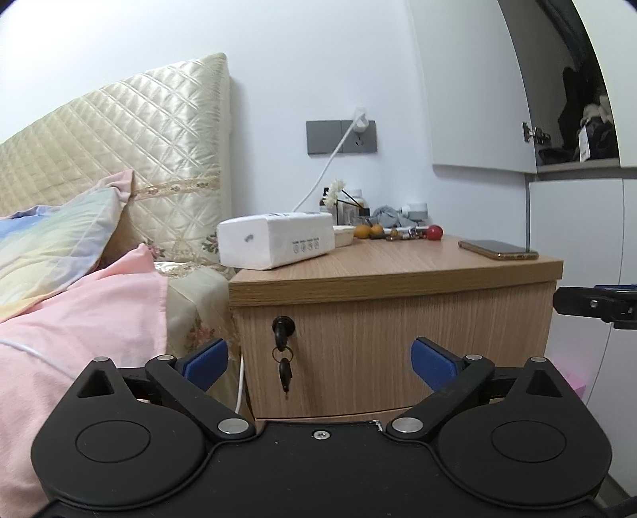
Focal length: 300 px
Operator: For an observer way out past the white tissue pack and the wall socket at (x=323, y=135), facing the camera, which would be the foreground object, the white tissue pack or the wall socket?
Robot: the wall socket
Operator: Seen from the camera, does reaching the gold phone from its left put the hand between the key at (x=284, y=367) and the gold phone?
Robot: yes
Operator: If the white tissue pack tows the gold phone behind it, which way is the pair heading in the image, left or right?
Robot: left
Operator: Starting a slow upward pan at the bottom of the picture, which would a viewer see before the other: the gold phone or the key at (x=284, y=367)?
Robot: the key
Operator: Suppose a radar at the camera lens pinged once. Would the echo off the wall socket arrive after the echo off the white tissue pack?
Robot: yes
Operator: Ranking the objects by how close they appear to the image's bottom edge, closest first, does the gold phone rank above the key at (x=284, y=367)?
Robot: no
